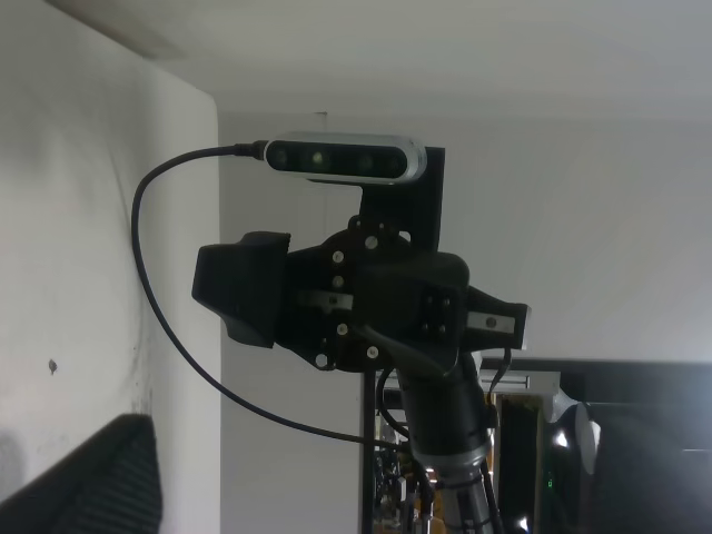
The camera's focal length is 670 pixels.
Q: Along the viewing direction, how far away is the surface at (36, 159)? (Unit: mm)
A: It's roughly 385 mm from the lens.
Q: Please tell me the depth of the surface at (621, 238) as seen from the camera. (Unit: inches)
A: I'd estimate 33.3 in.
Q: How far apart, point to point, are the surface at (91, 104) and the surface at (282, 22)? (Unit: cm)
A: 13.9 cm
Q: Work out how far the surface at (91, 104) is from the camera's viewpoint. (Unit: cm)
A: Maybe 46.1 cm.
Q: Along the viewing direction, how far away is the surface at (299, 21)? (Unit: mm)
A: I'd estimate 450 mm.
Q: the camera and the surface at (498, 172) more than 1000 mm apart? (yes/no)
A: no
